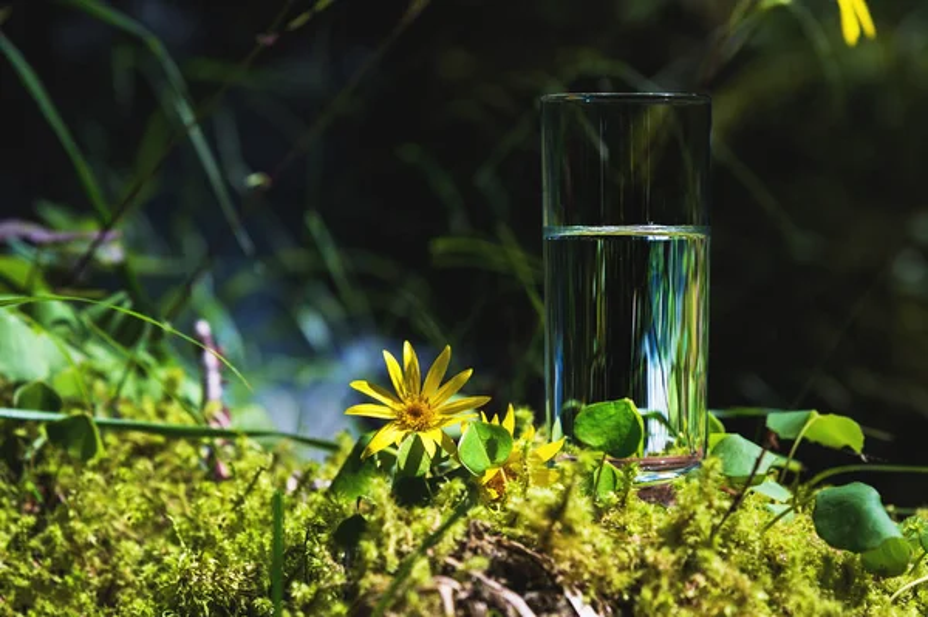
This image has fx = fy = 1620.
Prompt: If I'm looking through this camera, how far away is the glass rim? [centimeters] A rough figure will do.
Response: Its depth is about 55 cm.

Prompt: So how far is the clear drinking glass near column 628, row 266 from the yellow daisy flower near column 416, row 402? [centimeters] A rough figure will do.
Response: It comes to 9 cm.

Prompt: How far is the glass rim near column 628, row 98 away from the green leaf near column 818, row 429? [centimeters] A rough figure will do.
Response: 14 cm or so.

Prompt: How far off is the green leaf near column 818, row 429 from whoever took this picture? [centimeters] A rough figure will do.
Response: Somewhere near 58 cm.

Prompt: Work out whether the spot at pixel column 98, row 501 or the spot at pixel column 483, row 450 is the more distant one.
Response: The more distant is the spot at pixel column 98, row 501.

